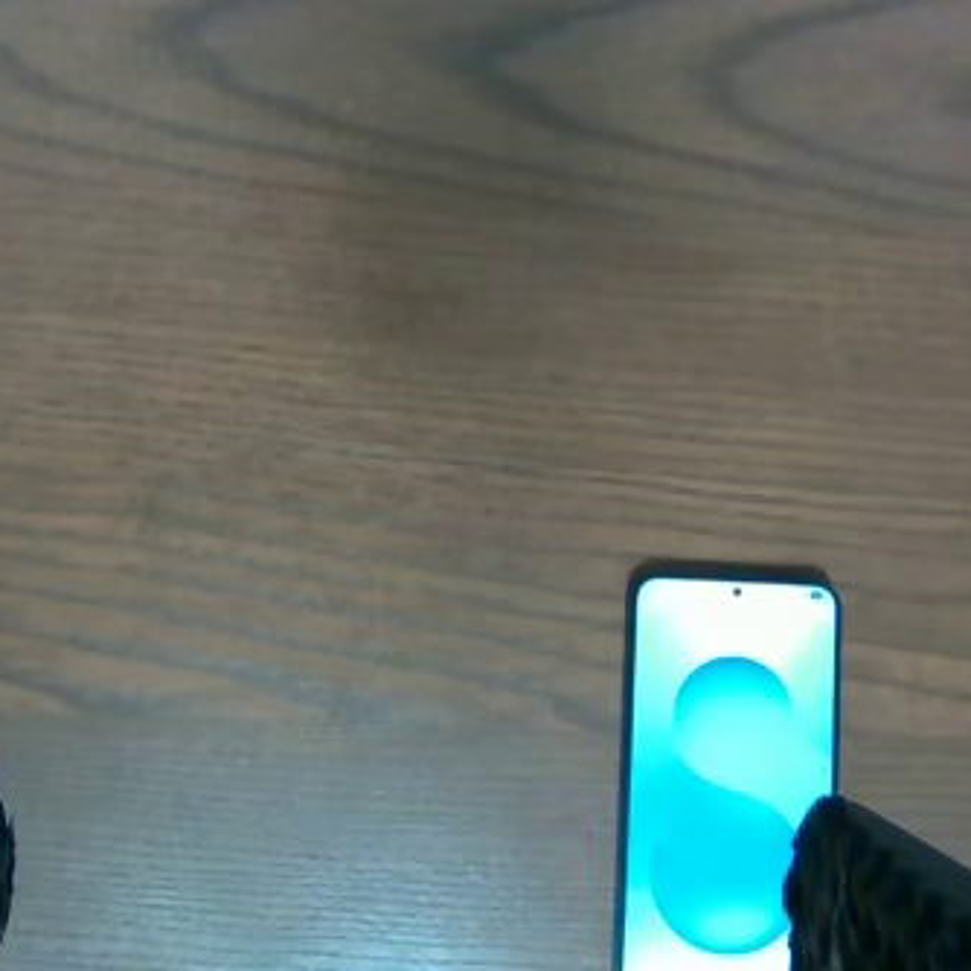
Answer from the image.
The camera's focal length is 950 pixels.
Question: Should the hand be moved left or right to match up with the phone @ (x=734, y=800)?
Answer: right

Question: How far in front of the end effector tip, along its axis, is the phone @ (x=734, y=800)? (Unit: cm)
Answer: 18.1

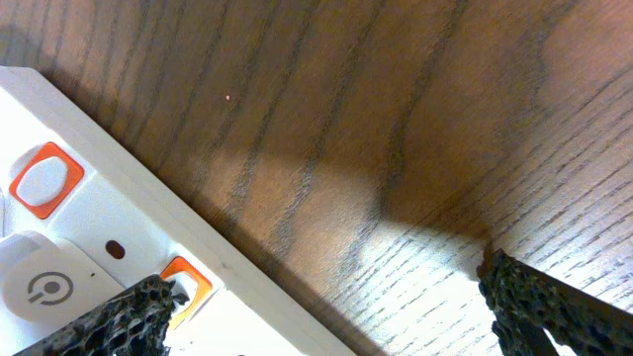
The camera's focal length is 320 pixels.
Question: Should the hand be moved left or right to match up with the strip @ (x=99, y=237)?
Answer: left

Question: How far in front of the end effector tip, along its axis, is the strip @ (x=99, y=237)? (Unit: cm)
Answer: 1.1

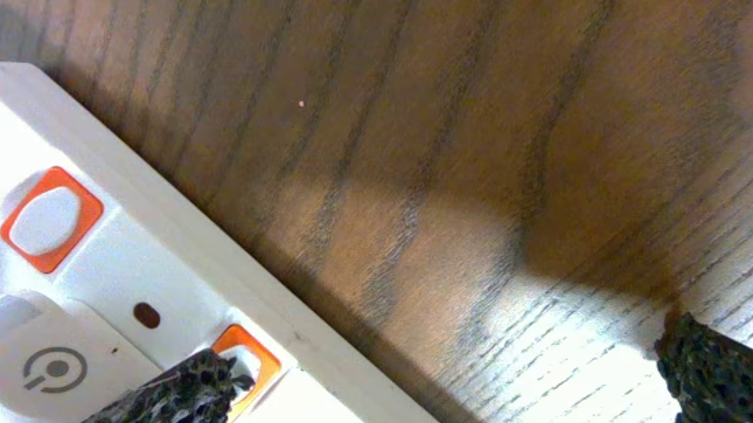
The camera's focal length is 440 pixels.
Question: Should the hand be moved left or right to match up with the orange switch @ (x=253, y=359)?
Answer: left

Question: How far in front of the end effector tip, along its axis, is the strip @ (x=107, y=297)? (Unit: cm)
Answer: 1.1

